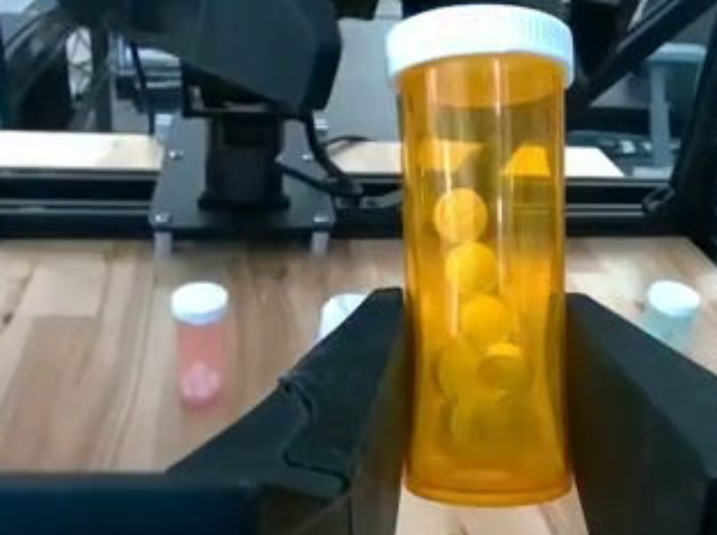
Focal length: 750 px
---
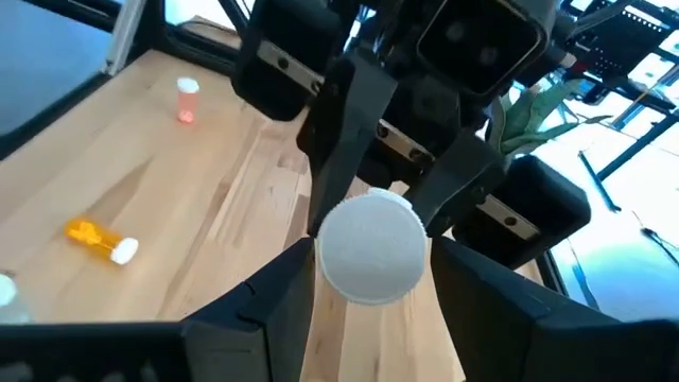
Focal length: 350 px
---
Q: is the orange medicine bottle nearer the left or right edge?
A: left
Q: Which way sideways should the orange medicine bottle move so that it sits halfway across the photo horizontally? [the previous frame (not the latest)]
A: left
